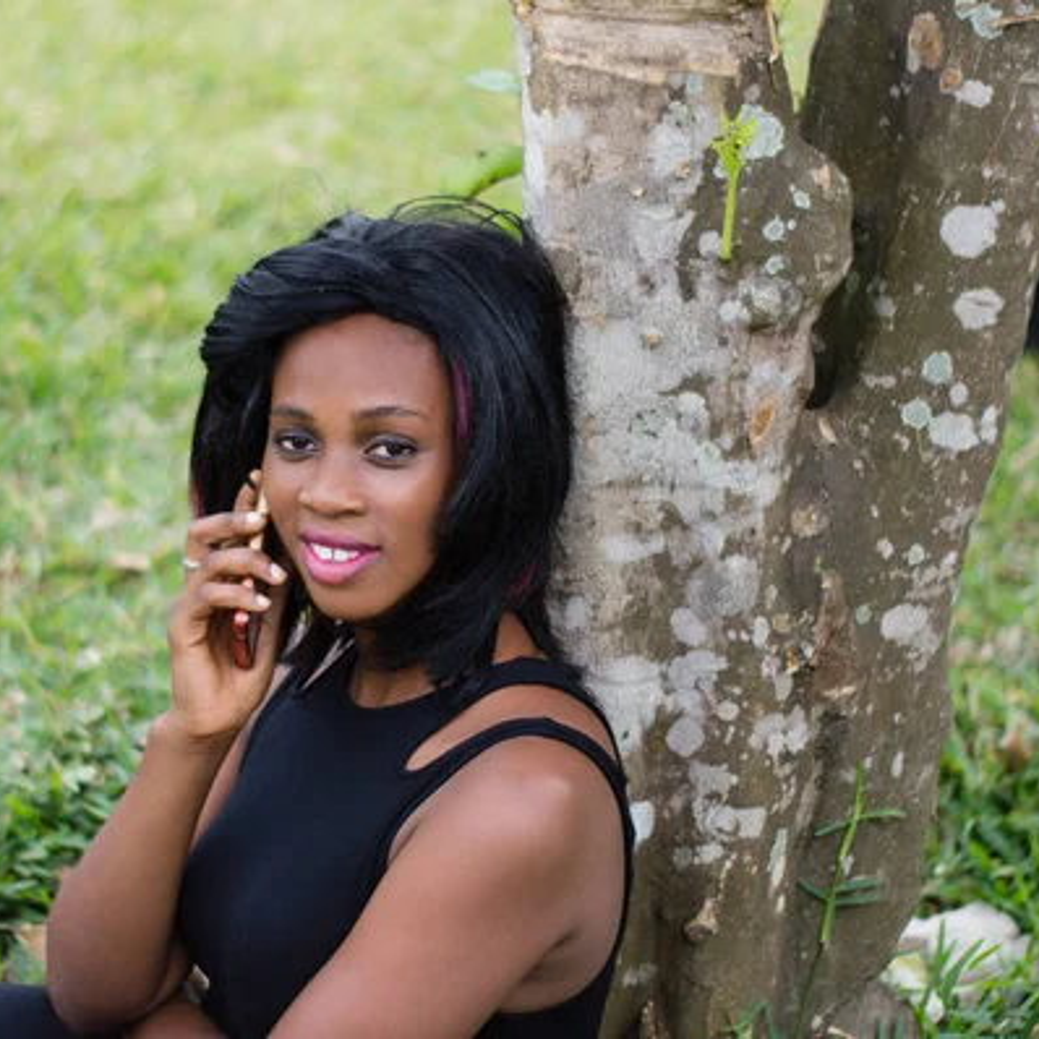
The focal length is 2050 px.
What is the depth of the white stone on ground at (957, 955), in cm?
348.0
